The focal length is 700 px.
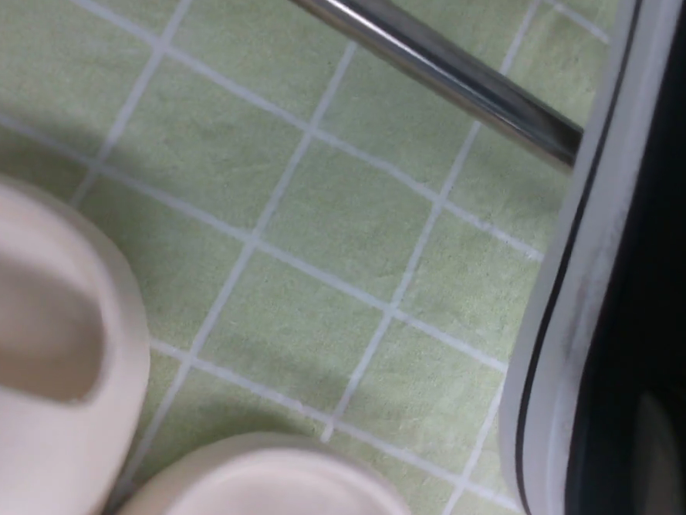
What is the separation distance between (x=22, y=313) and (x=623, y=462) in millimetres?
159

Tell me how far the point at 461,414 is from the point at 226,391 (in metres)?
0.078

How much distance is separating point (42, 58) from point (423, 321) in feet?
0.461

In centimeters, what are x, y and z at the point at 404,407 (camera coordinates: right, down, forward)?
(2.0, 5.0, 23.0)

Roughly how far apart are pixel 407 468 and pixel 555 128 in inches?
4.83

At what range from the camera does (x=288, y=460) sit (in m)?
0.197

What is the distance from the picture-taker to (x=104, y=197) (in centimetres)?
21.6

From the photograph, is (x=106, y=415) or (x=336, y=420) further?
(x=336, y=420)

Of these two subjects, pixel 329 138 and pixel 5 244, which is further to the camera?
pixel 329 138

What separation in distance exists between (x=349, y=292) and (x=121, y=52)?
10.0 centimetres

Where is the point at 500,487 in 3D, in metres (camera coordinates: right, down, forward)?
(0.054, 0.079, 0.235)

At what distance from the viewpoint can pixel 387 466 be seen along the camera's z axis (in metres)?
0.228

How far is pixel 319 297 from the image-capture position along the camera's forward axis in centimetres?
22.6

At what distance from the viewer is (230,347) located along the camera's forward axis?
220 mm

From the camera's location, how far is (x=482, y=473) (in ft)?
0.769

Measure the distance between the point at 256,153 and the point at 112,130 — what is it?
4.3cm

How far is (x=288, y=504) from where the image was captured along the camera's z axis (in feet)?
0.667

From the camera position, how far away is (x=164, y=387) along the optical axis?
21.6 cm

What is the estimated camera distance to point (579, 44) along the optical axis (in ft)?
0.804

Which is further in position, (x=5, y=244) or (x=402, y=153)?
(x=402, y=153)

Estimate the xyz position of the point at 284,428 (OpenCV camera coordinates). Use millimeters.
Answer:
(-18, 54, 223)
